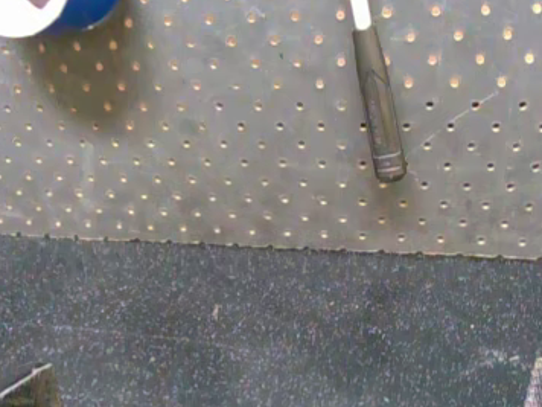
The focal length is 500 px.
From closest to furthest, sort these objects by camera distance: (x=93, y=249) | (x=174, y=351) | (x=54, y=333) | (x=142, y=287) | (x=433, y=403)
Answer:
1. (x=433, y=403)
2. (x=174, y=351)
3. (x=54, y=333)
4. (x=142, y=287)
5. (x=93, y=249)

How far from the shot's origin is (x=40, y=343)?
1.001 feet

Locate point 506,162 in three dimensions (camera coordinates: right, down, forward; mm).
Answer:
(141, -25, 291)

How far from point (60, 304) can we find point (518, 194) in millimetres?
302

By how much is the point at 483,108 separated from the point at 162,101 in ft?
0.645

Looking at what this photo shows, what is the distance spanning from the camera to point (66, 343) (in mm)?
303

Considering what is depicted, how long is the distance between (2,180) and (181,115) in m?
0.161

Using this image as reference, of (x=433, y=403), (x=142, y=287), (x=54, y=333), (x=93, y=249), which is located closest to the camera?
(x=433, y=403)

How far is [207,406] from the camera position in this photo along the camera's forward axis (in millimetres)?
255

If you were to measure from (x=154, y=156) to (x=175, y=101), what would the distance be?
0.143ft

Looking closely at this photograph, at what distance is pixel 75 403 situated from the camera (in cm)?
26.6

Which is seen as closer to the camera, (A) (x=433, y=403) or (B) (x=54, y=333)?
(A) (x=433, y=403)

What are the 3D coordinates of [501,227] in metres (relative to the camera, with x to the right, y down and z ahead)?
(0.148, 0.016, 0.311)

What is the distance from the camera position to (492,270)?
12.38 inches

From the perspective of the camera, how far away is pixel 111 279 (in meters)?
0.349

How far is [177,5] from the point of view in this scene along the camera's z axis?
11.64 inches

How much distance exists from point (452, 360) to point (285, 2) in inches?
8.54

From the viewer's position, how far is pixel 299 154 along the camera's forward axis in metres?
0.320

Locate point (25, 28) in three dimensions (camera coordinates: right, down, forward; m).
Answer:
(-0.128, -0.091, 0.269)

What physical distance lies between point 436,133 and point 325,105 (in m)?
0.068

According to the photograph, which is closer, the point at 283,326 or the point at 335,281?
the point at 283,326

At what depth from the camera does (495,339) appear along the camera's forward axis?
270mm
